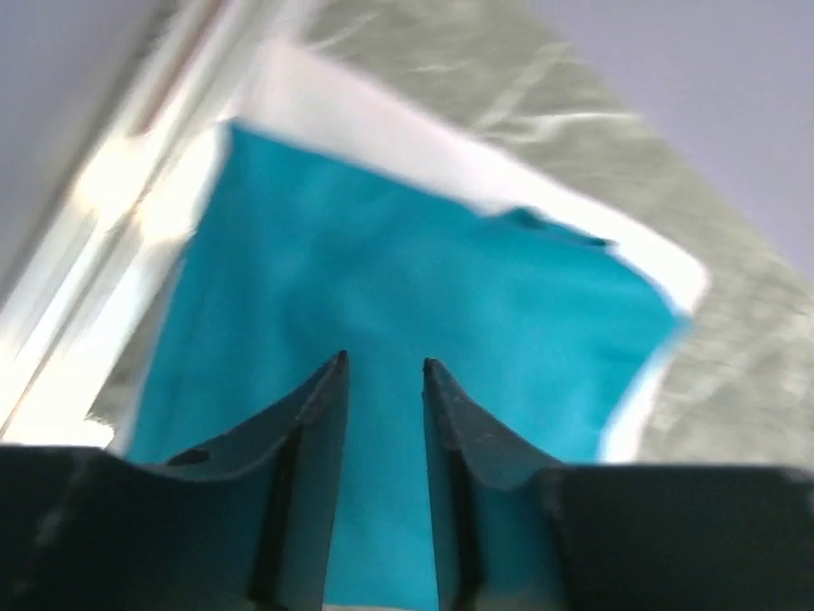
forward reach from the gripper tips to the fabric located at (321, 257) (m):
0.066
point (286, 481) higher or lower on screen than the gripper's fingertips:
lower
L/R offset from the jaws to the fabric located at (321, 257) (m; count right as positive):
-0.030
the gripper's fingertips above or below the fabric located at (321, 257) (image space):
below
